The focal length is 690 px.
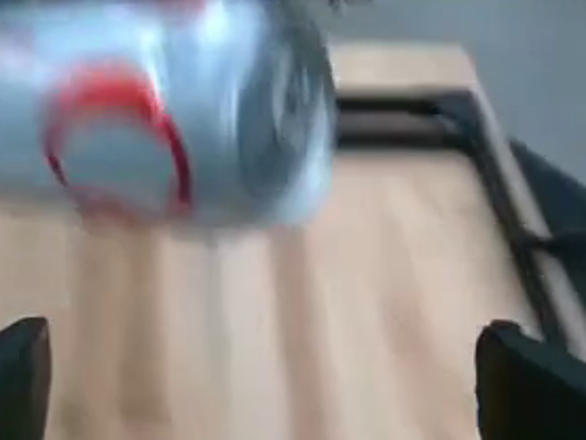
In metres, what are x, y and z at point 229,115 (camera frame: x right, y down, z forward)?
(-0.018, -0.028, 0.185)

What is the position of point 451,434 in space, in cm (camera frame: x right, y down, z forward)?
(12.0, 16.5, 53.6)

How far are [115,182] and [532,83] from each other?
96.17 inches

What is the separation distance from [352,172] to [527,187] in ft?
0.58

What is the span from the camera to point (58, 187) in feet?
0.67

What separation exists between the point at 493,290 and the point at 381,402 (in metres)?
0.16

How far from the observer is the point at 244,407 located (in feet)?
1.74

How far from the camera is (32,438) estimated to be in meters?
0.09

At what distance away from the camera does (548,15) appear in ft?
8.94

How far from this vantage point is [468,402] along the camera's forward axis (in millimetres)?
556

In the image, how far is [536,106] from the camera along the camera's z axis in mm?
2361

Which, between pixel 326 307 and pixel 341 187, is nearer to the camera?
pixel 326 307

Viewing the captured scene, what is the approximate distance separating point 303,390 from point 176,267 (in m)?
0.16

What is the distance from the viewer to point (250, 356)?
559mm

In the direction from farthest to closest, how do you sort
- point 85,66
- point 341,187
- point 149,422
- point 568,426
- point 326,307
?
point 341,187, point 326,307, point 149,422, point 85,66, point 568,426

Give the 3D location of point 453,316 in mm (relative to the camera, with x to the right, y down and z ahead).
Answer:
(137, 84, 610)

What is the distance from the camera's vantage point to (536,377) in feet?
0.31

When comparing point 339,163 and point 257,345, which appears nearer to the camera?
point 257,345

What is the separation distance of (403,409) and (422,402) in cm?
1.7

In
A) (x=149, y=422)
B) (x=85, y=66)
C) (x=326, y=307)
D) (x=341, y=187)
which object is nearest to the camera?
(x=85, y=66)

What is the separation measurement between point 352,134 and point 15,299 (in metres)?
0.38

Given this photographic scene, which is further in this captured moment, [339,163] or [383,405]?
[339,163]

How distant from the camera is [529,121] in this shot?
2.31 meters
